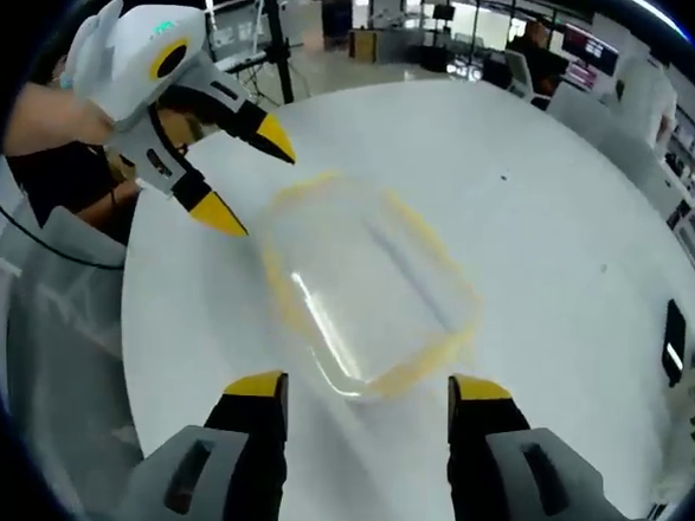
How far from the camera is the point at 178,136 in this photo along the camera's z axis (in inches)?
53.38

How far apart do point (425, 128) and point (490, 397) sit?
45.6 centimetres

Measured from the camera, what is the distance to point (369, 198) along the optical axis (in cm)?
29.7

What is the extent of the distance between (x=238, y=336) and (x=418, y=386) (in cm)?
16.3

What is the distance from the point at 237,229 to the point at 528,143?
1.829 ft

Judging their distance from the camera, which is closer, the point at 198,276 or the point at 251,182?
the point at 198,276

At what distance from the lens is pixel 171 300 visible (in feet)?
0.777

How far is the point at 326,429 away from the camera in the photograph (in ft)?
0.528

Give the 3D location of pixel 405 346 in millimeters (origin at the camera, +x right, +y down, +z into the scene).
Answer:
(47, 71, 195)

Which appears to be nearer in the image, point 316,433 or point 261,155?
point 316,433

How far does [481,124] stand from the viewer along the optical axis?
42.6cm

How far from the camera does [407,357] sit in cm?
19.0

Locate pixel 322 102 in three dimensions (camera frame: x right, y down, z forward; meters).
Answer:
(-0.065, -0.379, 0.516)

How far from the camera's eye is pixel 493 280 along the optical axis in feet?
0.725

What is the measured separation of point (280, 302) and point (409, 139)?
1.092ft

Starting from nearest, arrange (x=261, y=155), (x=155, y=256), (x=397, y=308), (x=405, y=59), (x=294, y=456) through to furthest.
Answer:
(x=294, y=456)
(x=397, y=308)
(x=155, y=256)
(x=261, y=155)
(x=405, y=59)

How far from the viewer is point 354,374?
0.607 ft

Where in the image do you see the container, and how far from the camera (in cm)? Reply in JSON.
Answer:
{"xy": [365, 287], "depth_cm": 23.0}
